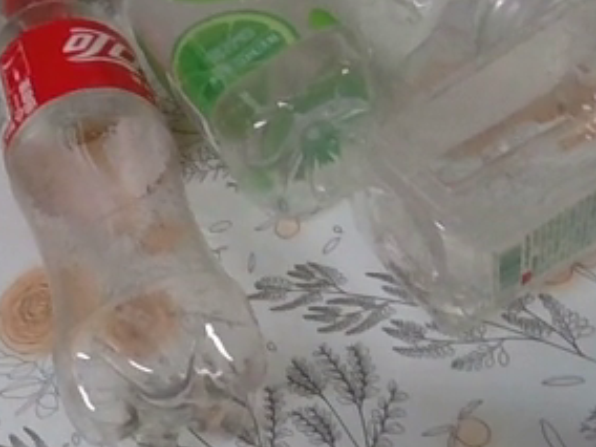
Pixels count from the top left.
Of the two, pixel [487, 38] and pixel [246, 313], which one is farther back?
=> pixel [487, 38]
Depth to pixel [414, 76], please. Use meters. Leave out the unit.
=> 0.296
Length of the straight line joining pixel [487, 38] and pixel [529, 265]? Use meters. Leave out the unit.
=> 0.086
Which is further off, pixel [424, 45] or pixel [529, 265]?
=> pixel [424, 45]
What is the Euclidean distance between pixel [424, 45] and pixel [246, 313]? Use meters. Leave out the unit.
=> 0.116
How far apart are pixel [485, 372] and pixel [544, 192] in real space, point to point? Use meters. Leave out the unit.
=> 0.058
